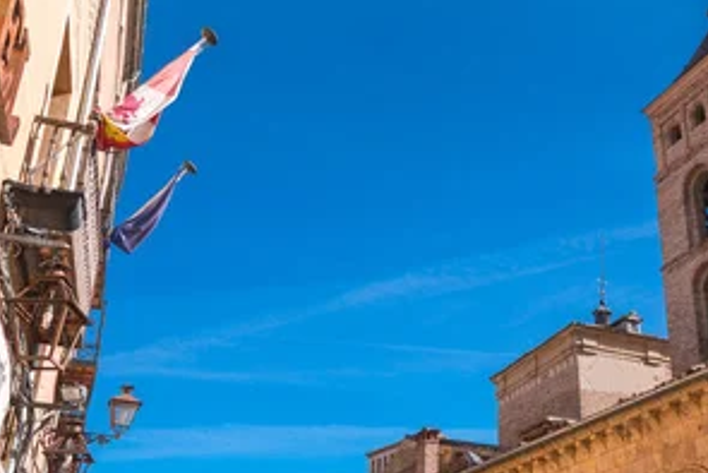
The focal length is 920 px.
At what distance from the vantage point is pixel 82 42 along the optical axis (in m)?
10.5

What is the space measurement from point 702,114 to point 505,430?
14757 mm

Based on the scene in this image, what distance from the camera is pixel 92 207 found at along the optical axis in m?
9.30

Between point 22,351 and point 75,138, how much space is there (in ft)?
6.92

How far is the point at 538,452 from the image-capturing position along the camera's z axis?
16.5 m

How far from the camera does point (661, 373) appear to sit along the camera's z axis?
103 feet

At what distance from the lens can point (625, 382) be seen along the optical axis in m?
29.8

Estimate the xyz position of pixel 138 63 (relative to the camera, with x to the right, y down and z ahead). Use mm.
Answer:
(-4102, -3318, 18680)

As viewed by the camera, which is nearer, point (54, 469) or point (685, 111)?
point (54, 469)

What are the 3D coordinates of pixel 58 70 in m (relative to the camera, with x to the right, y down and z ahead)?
(-2.93, -1.65, 9.84)

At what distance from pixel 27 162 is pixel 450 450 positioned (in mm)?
22670

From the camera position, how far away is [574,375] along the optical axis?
28828mm

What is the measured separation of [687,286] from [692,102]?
8.09 metres

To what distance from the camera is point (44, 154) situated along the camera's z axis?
8388 mm

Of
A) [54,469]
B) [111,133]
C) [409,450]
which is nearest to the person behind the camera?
[111,133]

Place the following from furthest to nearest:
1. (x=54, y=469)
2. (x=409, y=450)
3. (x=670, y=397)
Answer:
(x=409, y=450) > (x=54, y=469) > (x=670, y=397)

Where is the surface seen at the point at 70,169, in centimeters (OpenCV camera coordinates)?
(-281, -66, 976)

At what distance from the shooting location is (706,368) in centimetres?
1323

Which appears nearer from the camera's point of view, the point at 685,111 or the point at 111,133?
the point at 111,133

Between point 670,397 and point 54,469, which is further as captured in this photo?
point 54,469

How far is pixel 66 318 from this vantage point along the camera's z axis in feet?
29.3

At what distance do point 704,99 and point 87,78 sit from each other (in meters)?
30.4

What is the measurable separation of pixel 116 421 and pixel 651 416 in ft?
26.2
